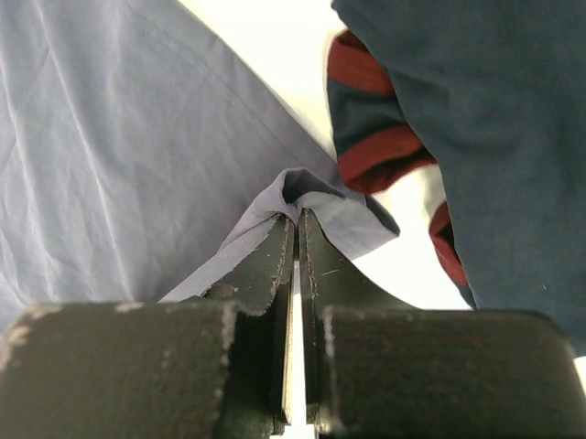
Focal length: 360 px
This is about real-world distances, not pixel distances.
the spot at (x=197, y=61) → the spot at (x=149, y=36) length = 0.036 m
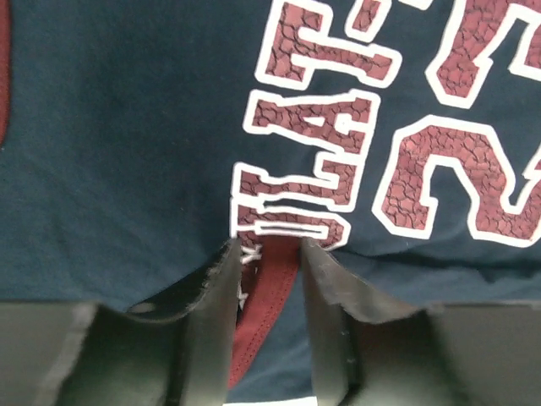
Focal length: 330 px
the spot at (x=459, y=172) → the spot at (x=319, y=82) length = 0.084 m
